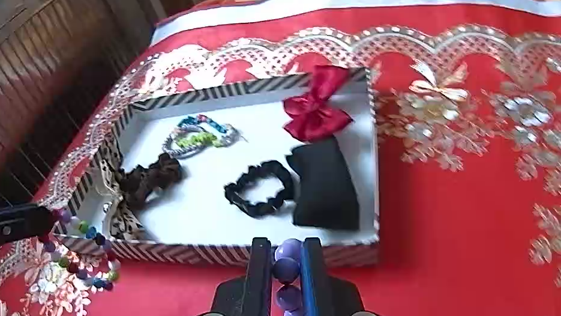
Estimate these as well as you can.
With y measured upward from the image's bottom edge, which of the red satin bow or the black scrunchie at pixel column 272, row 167 comes first when sorting by y ascending?
A. the black scrunchie
B. the red satin bow
A
Measuring in pixels up from the bottom edge of the photo, is the black scrunchie at a lesser height than the red satin bow?
A. no
B. yes
B
